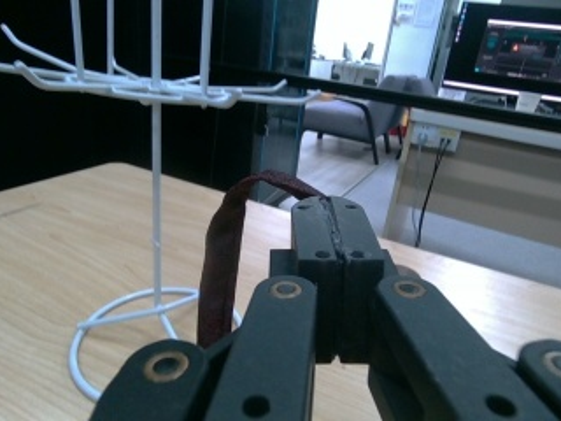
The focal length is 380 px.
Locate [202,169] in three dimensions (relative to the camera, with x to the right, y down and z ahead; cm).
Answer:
(-31.3, -16.7, 155.4)

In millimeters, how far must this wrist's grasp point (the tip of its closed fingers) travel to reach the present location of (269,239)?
392

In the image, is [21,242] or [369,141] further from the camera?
[369,141]

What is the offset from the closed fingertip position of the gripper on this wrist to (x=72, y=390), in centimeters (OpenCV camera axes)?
(-15.8, 11.9, 15.7)

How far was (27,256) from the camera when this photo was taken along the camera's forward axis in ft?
1.348

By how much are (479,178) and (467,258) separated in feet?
2.249

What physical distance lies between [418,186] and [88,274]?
53.42 inches

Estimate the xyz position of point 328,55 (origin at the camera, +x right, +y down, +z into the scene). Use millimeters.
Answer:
(575, -1840, 4489)

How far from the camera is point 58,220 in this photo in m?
0.493

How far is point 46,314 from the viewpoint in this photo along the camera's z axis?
0.333m

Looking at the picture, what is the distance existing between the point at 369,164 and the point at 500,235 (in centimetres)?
135.4

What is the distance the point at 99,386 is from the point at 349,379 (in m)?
0.186

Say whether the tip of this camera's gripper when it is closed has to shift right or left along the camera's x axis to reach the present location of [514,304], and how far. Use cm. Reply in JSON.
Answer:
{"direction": "right", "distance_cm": 25.1}

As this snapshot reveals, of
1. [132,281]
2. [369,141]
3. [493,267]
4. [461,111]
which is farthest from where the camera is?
[369,141]

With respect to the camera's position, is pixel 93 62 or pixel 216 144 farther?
pixel 216 144

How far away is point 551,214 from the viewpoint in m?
1.342

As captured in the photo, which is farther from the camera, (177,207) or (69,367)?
(177,207)

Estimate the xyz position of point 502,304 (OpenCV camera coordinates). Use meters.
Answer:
(0.248, 0.105, 0.416)

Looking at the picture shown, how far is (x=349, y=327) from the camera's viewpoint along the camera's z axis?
0.081m

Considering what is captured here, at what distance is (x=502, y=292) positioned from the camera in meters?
0.441

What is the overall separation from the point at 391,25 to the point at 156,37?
4.542m

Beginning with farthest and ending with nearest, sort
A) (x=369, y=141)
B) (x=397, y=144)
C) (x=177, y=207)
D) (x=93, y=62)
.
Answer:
(x=397, y=144) > (x=369, y=141) > (x=93, y=62) > (x=177, y=207)

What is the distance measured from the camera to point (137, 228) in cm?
49.0

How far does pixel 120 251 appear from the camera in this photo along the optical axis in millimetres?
437

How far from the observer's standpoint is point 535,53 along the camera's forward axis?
4.884ft

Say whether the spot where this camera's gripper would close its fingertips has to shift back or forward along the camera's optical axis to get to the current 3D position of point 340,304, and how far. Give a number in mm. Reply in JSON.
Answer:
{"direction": "back", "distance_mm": 30}

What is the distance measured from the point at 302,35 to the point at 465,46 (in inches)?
32.46
